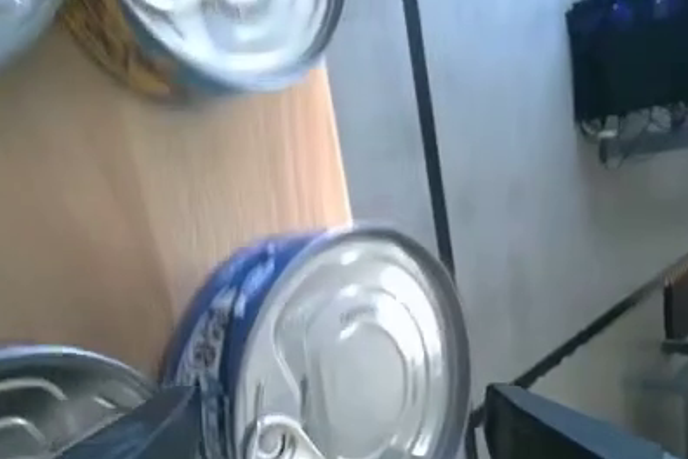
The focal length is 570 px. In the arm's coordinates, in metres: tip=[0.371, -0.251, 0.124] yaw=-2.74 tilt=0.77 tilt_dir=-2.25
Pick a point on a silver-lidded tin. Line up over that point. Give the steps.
Silver-lidded tin: at (322, 350)
Spot straight below the gripper: (266, 389)
Error right in the image ≈ 0.017 m
Error up in the image ≈ 0.008 m
Image right, in the arm's axes = (cos(yaw), sin(yaw)) = (cos(-2.74), sin(-2.74)) = (-0.920, -0.391)
Image up, in the arm's axes = (-sin(yaw), cos(yaw)) = (0.391, -0.920)
Move = error right * image right + error up * image up = 0.017 * (-0.920, -0.391) + 0.008 * (0.391, -0.920) = (-0.013, -0.014) m
Target = tip + move = (0.371, -0.251) + (-0.013, -0.014) = (0.358, -0.265) m
Distance to move = sqrt((-0.013)^2 + (-0.014)^2) = 0.019 m
Lined up before the move (within 0.02 m)? 0.019 < 0.02, so yes
